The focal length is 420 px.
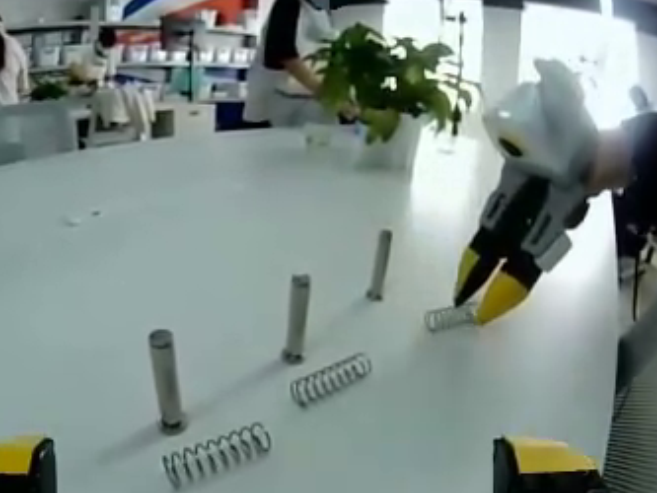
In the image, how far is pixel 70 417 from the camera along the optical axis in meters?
0.180

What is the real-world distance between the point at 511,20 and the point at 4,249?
4.603 m

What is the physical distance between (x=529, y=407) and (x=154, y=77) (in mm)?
4168

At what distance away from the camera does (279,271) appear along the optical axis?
391 millimetres

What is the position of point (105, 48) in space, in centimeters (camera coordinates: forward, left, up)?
(321.6, 202.8, 193.7)

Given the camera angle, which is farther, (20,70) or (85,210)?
(20,70)

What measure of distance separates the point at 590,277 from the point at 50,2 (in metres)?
4.460

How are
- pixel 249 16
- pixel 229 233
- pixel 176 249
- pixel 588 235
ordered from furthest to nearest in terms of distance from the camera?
pixel 249 16, pixel 588 235, pixel 229 233, pixel 176 249

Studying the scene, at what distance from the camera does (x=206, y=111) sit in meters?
2.874

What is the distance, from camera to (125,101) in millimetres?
2200

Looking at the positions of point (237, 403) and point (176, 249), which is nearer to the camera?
point (237, 403)

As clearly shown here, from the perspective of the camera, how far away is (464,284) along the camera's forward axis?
33.4 cm

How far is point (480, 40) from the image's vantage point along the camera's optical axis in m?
3.815

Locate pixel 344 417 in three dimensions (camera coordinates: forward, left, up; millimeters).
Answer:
(221, -11, -95)

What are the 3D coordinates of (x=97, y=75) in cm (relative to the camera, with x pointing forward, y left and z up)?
(269.2, 174.3, 137.5)

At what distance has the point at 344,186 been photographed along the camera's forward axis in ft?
2.421

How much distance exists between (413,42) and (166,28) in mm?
2876

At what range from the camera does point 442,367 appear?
274mm

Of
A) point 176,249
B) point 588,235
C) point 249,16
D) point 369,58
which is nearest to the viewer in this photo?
point 176,249

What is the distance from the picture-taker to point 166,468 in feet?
0.541

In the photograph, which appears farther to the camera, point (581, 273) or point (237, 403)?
point (581, 273)

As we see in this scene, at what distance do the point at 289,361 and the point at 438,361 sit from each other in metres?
0.106

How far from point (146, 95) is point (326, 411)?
2592mm
